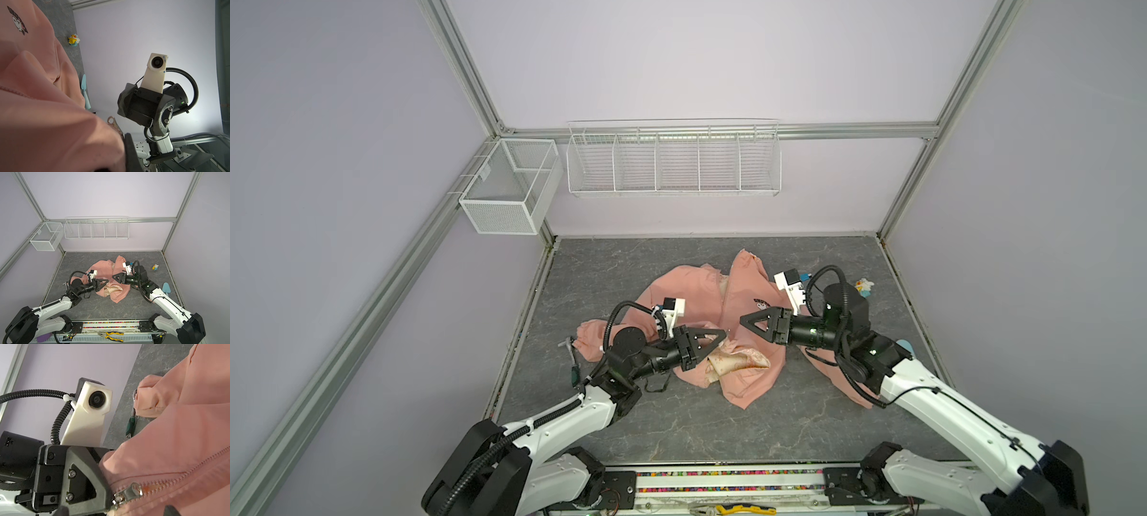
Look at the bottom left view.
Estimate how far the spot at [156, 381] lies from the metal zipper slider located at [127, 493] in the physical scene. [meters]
Around 0.387 m
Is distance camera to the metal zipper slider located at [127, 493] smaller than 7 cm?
No
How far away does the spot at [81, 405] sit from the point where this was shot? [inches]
Around 8.2 in
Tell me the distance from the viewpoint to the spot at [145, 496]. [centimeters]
Around 14.6 cm
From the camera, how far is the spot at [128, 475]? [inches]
Around 6.1 in
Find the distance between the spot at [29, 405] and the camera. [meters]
Around 0.649 m
